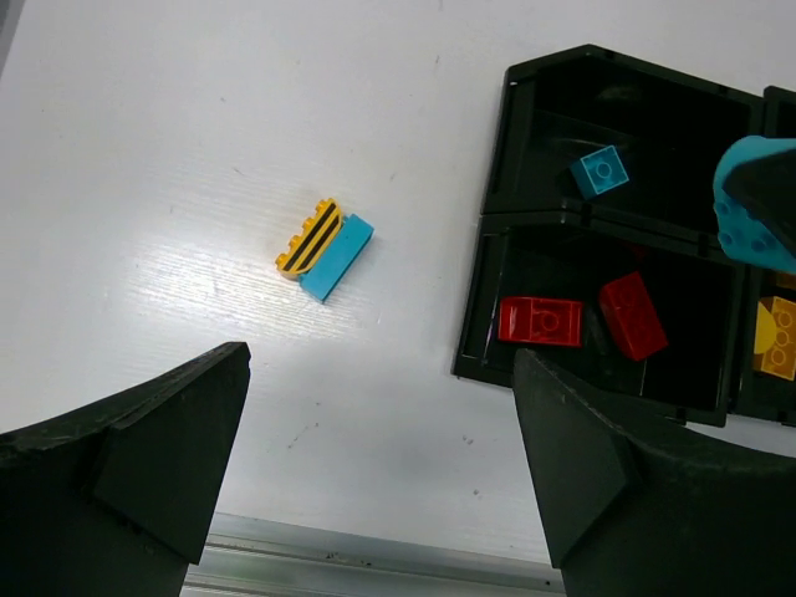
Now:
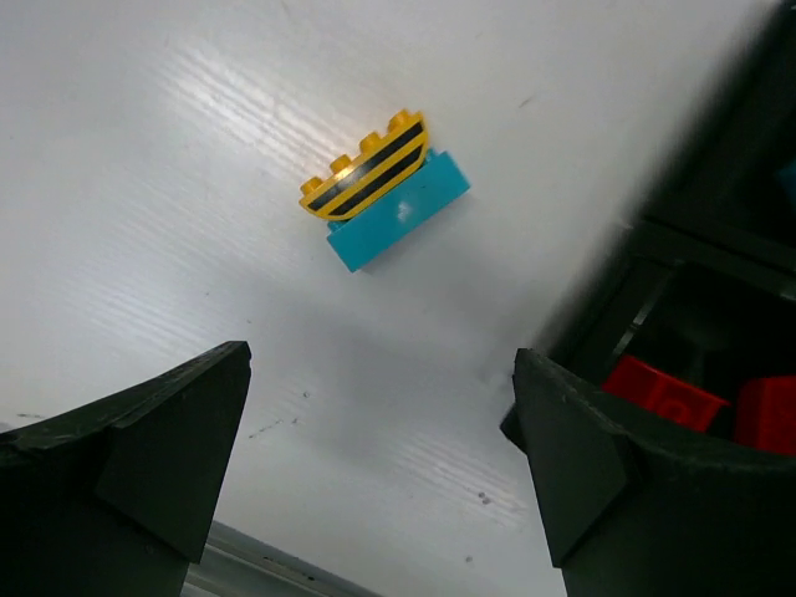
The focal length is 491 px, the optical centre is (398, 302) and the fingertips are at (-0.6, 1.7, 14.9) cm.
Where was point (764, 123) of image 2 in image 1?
[520, 143]
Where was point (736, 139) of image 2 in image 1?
[510, 155]
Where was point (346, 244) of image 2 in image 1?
[312, 286]
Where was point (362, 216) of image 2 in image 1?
[316, 266]
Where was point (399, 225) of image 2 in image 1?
[340, 263]
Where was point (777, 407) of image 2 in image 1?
[621, 299]
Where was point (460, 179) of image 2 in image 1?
[367, 226]
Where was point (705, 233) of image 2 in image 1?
[512, 207]
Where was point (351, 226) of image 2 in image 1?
[312, 274]
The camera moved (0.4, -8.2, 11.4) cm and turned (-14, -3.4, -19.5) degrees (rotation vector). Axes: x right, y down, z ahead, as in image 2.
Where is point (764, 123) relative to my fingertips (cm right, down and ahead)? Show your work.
In image 1: (520, 143)
Lens distortion: small
With the camera's turn undone = (520, 143) rotated by (14, 3.4, 19.5) degrees = (641, 58)
Parallax in x = 641 - 764 = -123 px
Pixels from centre = 641 - 398 = 243 px
Depth = (focal length * move right - pixels from centre * move ahead) / parallax = (491 * 0.4 - 243 * 11.4) / (-123) = (196.4 - 2770.2) / (-123) = -2573.8 / (-123) = 20.9 cm
Right of the camera ~ 15.8 cm
Down from the camera ~ -7.8 cm
From the fingertips = (right, down, depth) - fingertips = (15.8, -7.8, 20.9) - (-0.6, 1.7, 14.9) = (16.4, -9.5, 6.0) cm
If I closed now, would that point be between the fingertips? no
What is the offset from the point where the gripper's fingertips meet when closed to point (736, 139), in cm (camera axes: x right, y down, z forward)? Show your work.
In image 1: (510, 155)
Lens distortion: small
With the camera's turn undone = (510, 155) rotated by (14, 3.4, 19.5) degrees = (624, 69)
Parallax in x = 624 - 736 = -112 px
Pixels from centre = 624 - 398 = 226 px
Depth = (focal length * move right - pixels from centre * move ahead) / parallax = (491 * 0.4 - 226 * 11.4) / (-112) = (196.4 - 2576.4) / (-112) = -2380 / (-112) = 21.2 cm
Right of the camera ~ 14.9 cm
Down from the camera ~ -7.2 cm
From the fingertips = (right, down, depth) - fingertips = (14.9, -7.2, 21.2) - (-0.6, 1.7, 14.9) = (15.5, -8.9, 6.3) cm
If I closed now, would that point be between the fingertips? no
